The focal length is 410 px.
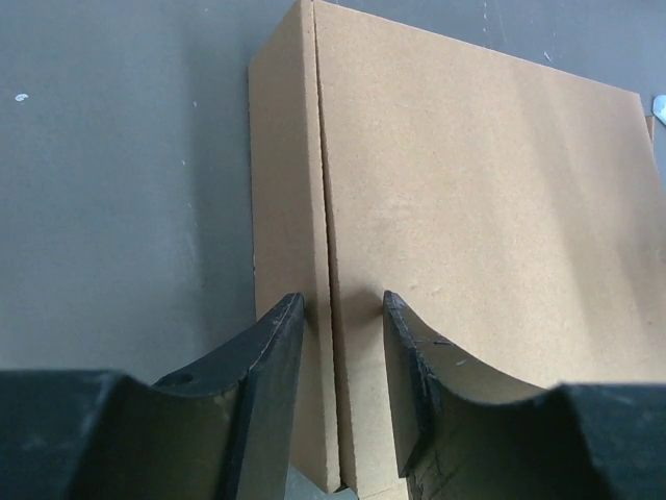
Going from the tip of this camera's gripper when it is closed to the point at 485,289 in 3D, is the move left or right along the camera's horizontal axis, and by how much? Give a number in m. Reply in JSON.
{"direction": "right", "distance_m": 0.062}

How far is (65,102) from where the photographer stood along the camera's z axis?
0.156 m

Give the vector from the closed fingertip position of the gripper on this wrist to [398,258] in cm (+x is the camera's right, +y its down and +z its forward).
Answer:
(2.2, -1.6, 0.6)

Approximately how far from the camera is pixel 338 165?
148mm

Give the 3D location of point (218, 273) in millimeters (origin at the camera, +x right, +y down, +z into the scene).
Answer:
(-55, 10, 186)

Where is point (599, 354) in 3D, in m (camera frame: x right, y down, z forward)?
(0.133, 0.053, 0.204)

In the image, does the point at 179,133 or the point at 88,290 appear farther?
the point at 179,133

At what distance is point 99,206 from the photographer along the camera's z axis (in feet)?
0.528

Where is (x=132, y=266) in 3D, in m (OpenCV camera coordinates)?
(-0.085, 0.006, 0.167)

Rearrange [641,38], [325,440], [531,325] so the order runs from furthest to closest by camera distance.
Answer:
[641,38] > [531,325] > [325,440]

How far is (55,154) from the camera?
154mm

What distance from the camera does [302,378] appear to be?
0.148 m

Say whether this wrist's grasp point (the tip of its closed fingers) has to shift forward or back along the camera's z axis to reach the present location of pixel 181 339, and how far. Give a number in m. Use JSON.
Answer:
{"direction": "forward", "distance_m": 0.027}

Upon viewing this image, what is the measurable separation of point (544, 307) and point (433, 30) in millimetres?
193

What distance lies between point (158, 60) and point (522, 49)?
282 mm

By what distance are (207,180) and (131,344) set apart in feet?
0.252

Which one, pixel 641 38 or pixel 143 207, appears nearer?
pixel 143 207

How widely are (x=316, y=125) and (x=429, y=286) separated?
7.5cm

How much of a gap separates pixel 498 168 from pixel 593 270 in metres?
0.081

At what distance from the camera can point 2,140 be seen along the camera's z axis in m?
0.145

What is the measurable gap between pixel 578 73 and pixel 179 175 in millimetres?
372

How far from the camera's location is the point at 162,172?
174mm

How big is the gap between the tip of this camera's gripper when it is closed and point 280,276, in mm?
32

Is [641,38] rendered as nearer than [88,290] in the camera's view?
No

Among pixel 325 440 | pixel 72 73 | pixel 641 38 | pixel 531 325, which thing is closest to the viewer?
pixel 325 440

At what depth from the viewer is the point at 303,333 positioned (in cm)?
14.2

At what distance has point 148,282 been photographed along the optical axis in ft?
0.557
